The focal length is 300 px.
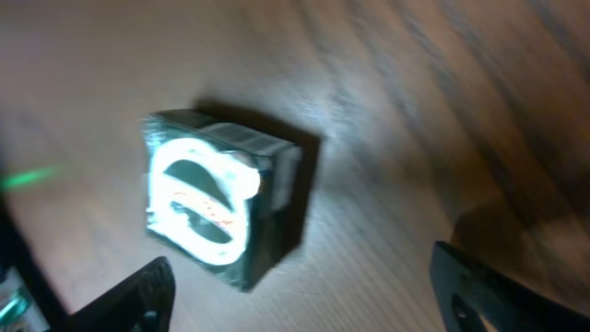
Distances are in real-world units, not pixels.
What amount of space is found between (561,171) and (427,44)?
0.050 meters

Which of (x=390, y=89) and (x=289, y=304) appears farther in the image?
(x=289, y=304)

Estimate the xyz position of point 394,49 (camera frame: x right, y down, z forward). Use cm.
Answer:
(3.1, -3.6, 9.2)

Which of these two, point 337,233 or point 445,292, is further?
point 337,233

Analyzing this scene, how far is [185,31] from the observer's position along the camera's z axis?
132mm

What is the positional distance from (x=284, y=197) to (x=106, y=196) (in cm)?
15.6

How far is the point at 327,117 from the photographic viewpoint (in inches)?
4.30

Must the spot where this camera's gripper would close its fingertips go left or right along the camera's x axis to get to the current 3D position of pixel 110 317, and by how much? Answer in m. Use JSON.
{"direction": "left", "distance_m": 0.038}

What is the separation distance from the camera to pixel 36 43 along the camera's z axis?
201 millimetres

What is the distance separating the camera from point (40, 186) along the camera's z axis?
26.8 centimetres

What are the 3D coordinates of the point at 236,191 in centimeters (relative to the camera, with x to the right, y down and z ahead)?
(-2.0, 1.0, 10.9)

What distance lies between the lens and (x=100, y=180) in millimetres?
208

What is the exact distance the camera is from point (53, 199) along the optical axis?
0.854 ft

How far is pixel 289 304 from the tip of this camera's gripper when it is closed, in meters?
0.062

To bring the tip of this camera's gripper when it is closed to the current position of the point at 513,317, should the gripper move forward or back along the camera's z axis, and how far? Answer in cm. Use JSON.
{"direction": "back", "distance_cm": 3.9}

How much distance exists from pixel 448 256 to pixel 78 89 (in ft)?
0.731

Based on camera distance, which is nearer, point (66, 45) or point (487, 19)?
point (487, 19)

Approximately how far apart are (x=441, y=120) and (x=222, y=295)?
0.485 feet

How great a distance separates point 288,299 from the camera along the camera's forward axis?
0.146 m

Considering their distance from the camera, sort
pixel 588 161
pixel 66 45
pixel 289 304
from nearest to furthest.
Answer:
pixel 588 161 < pixel 289 304 < pixel 66 45

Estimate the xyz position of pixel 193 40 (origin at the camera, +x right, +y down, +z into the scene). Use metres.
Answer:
(-0.044, -0.055, 0.131)

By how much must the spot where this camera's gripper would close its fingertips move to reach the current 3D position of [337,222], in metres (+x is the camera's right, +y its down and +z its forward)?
(0.018, -0.012, 0.025)

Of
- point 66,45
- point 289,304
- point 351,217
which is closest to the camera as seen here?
point 351,217

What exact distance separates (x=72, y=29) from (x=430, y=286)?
0.224m

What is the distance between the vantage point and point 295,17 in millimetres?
105

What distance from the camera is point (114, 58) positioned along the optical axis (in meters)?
0.163

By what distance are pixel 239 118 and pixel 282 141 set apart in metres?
0.025
